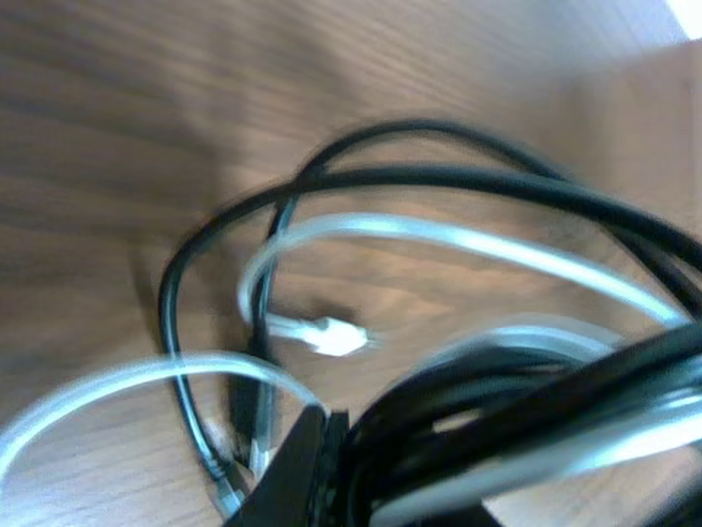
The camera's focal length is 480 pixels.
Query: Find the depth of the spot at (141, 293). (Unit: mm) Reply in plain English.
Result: Somewhere near 133 mm.
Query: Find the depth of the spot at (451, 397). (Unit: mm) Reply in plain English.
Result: Somewhere near 89 mm.
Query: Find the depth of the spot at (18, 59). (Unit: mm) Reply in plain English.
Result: Somewhere near 114 mm.
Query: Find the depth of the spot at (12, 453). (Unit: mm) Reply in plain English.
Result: Somewhere near 112 mm.
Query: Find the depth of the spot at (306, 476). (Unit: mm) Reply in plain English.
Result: Somewhere near 63 mm.
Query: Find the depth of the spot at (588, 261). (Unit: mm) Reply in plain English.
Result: Somewhere near 374 mm.
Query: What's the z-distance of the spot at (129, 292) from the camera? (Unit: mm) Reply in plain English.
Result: About 131 mm.
